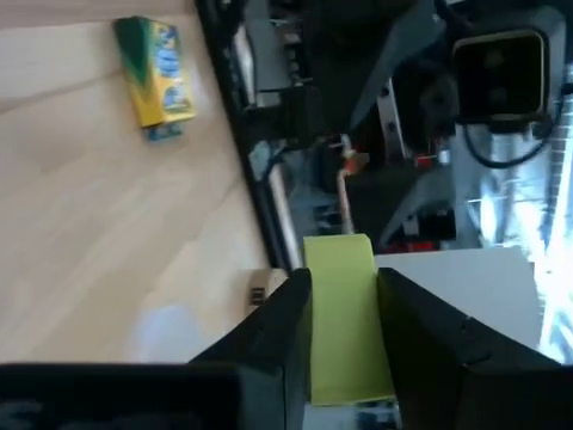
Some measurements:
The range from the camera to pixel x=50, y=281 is 276 mm.
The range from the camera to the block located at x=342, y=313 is 97 mm.
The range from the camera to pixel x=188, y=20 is 505 mm.
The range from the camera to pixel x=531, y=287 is 513 mm.
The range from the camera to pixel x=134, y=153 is 377 mm.
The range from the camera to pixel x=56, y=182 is 288 mm.
